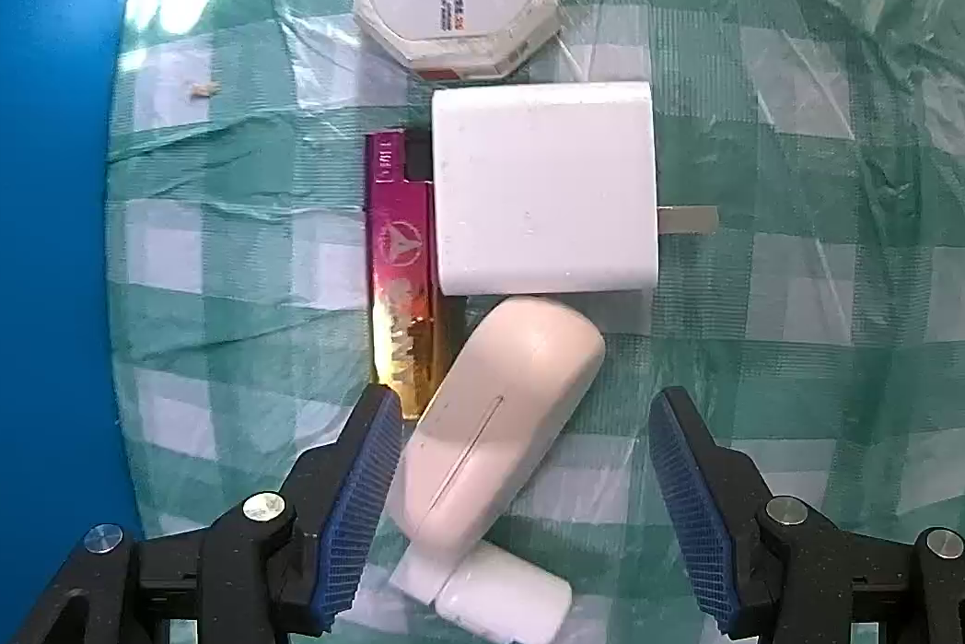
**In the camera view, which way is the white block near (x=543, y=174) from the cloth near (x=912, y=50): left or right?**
left

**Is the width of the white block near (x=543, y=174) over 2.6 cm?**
yes

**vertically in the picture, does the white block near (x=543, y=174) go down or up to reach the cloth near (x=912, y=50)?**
up

